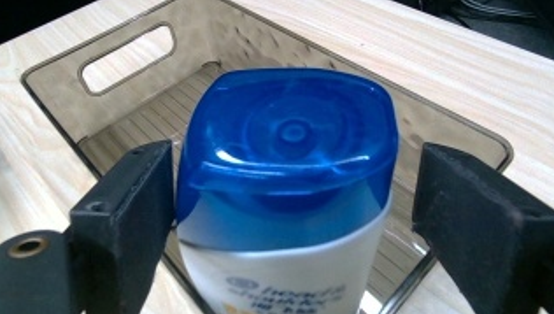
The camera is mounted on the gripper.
how much deeper in the frame is the blue cap at (284, 190) than the spot at (121, 278)
[meters] Number only.
0.021
